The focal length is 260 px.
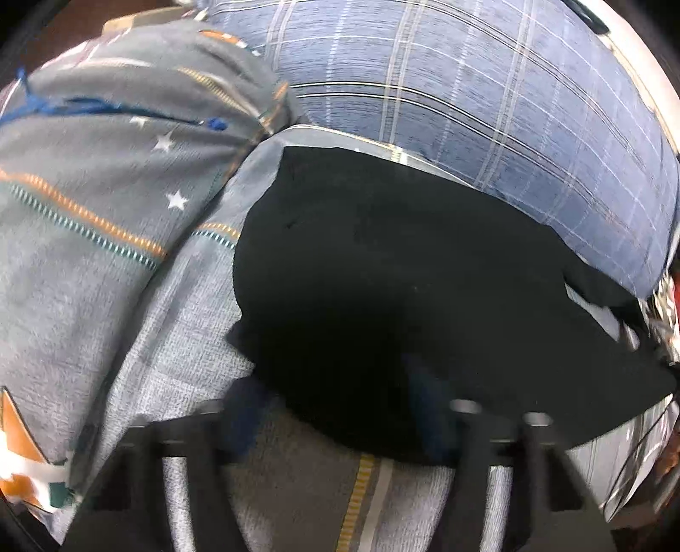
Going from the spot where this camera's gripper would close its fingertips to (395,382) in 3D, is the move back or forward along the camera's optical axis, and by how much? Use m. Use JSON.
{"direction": "back", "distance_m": 0.018}

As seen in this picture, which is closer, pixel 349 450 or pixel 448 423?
pixel 448 423

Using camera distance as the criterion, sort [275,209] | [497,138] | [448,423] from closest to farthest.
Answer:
[448,423] → [275,209] → [497,138]

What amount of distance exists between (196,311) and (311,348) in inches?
2.69

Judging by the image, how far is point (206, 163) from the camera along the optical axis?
16.6 centimetres

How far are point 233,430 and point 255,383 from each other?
28 millimetres

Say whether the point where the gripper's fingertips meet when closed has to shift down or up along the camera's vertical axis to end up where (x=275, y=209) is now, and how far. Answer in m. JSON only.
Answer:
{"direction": "up", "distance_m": 0.085}

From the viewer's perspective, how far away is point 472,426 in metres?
0.06

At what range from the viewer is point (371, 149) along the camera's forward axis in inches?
10.93

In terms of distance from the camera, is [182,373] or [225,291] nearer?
[182,373]

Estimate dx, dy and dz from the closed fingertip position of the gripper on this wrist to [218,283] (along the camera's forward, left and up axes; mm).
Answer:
(11, 69, 37)

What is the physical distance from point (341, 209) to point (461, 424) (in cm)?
14.6

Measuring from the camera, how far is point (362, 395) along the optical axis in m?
0.11

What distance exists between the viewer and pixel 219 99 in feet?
0.57

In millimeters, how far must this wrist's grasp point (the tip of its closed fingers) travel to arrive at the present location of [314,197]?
109

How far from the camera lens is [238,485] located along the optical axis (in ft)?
0.28

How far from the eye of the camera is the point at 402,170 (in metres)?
0.23

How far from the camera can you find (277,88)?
0.24 meters

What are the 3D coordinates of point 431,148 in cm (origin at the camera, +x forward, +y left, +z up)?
(30.0, -12.6, 18.5)

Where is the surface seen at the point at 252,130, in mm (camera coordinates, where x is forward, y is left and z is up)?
(222, 87, 160)

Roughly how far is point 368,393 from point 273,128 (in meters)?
0.29

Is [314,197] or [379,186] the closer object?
[314,197]

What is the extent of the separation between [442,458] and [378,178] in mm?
205

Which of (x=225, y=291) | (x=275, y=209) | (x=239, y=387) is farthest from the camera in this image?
(x=275, y=209)

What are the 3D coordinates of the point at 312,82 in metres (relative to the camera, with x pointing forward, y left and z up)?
(0.250, 0.031, 0.253)

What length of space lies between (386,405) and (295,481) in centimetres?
5.6

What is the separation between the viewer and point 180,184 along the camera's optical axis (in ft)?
0.47
